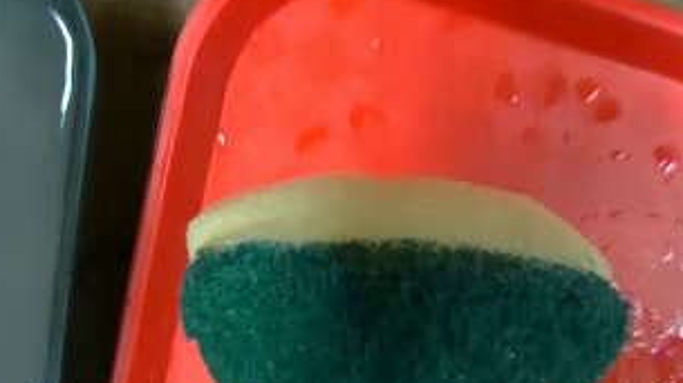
Q1. What's the range from the camera to the sponge at x=401, y=368?
[A] 7 cm
[B] 29 cm
[C] 15 cm
[D] 4 cm
A1. [A] 7 cm

Q2. Camera-wise, the surface at x=641, y=106 or the surface at x=323, y=269, which is closer?
[A] the surface at x=641, y=106
[B] the surface at x=323, y=269
A2. [B] the surface at x=323, y=269

Q3. 8 cm — is the surface at x=57, y=343 closer than that to the camera?
[A] Yes
[B] No
A3. [B] No

Q4. Next: the surface at x=628, y=189 or the surface at x=325, y=359, which is closer to the camera?
[A] the surface at x=325, y=359
[B] the surface at x=628, y=189
A4. [A] the surface at x=325, y=359

Q5. Report the depth value at the surface at x=148, y=34.
[A] 18 cm
[B] 43 cm
[C] 28 cm
A5. [A] 18 cm

